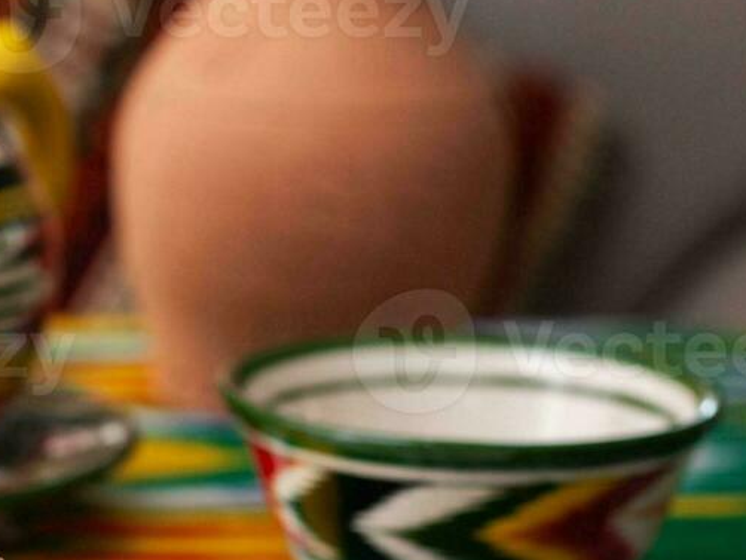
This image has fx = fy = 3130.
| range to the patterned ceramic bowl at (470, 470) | 67.6cm |
